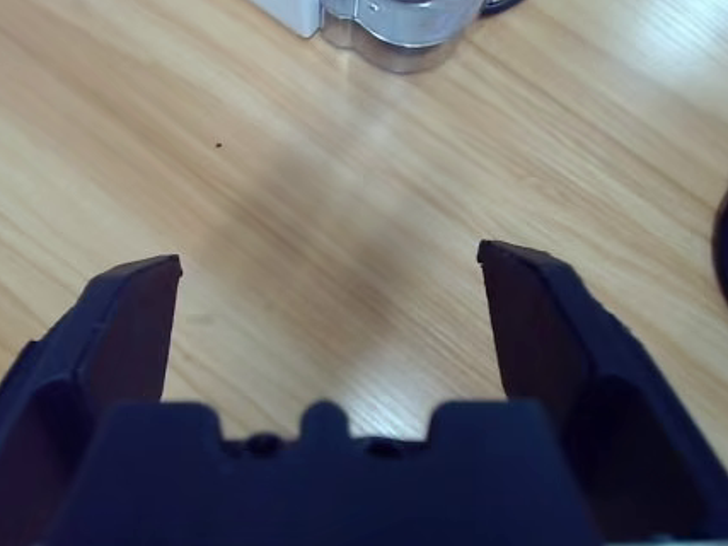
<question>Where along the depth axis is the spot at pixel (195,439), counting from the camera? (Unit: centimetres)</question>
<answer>5.4 centimetres</answer>
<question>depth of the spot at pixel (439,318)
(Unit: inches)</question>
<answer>10.2 inches</answer>
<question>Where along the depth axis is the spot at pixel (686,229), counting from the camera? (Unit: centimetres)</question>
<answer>27.5 centimetres</answer>
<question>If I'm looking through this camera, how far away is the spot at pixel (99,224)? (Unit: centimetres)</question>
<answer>25.3 centimetres</answer>
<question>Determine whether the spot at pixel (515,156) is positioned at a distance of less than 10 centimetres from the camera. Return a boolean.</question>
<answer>false</answer>
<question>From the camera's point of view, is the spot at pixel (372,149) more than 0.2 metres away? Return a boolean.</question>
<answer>true</answer>
